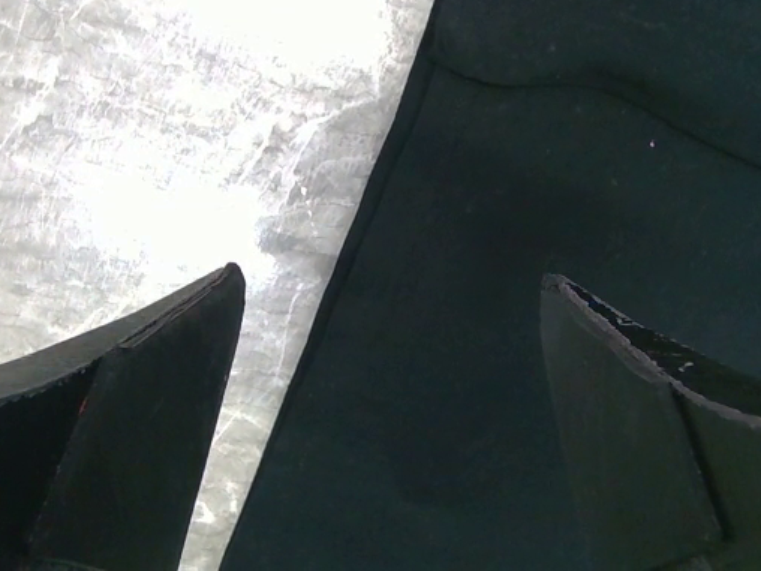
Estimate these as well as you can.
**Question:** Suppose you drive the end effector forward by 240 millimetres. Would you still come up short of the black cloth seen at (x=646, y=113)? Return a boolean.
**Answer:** false

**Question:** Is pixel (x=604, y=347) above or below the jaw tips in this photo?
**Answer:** Pixel (x=604, y=347) appears below the jaw tips in the photo.

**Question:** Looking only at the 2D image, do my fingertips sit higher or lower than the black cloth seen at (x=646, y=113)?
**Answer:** The fingertips are lower in the 2D image.

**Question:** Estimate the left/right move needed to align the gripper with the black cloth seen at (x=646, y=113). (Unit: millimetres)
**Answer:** From here, 98 millimetres to the right.

